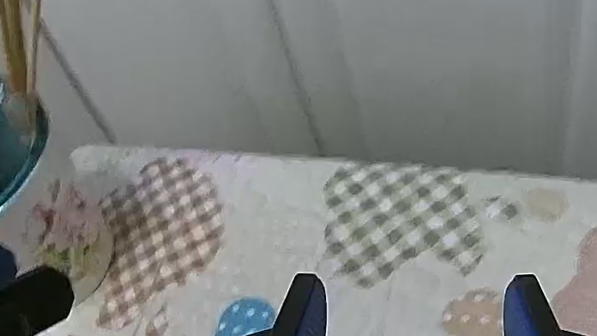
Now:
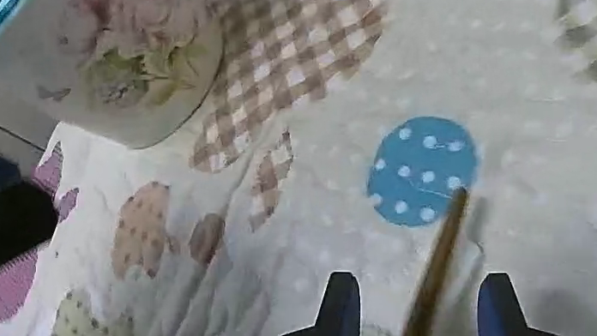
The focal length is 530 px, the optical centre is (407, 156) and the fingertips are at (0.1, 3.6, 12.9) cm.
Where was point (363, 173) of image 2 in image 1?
[212, 331]
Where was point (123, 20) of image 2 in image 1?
[60, 225]
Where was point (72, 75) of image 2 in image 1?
[27, 257]
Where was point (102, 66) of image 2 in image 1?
[45, 254]
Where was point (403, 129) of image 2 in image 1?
[235, 305]
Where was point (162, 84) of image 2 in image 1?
[78, 269]
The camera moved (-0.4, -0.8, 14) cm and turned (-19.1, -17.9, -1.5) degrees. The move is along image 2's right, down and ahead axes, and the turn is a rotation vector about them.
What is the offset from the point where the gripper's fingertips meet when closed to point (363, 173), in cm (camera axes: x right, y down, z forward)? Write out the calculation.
In image 1: (212, 331)
Lens distortion: too large to triangulate
Depth by eye ≈ 19.8 cm
Right of the camera = (x - centre x) × depth / focal length = (363 - 407) × 19.8 / 530 = -1.6 cm
Down from the camera = (y - centre y) × depth / focal length = (173 - 156) × 19.8 / 530 = 0.6 cm
Offset = (right, down, depth) - fingertips = (-1.6, 0.6, 19.8) - (0.1, 3.6, 12.9) = (-1.7, -3.0, 6.9) cm
Between the fingers? no
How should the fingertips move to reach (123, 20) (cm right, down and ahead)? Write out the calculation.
In image 1: (60, 225)
Lens distortion: too large to triangulate
Depth by eye ≈ 19.5 cm
Right of the camera ≈ -11.9 cm
Down from the camera ≈ -5.8 cm
Offset = (right, down, depth) - fingertips = (-11.9, -5.8, 19.5) - (0.1, 3.6, 12.9) = (-12.0, -9.4, 6.6) cm
Between the fingers? no
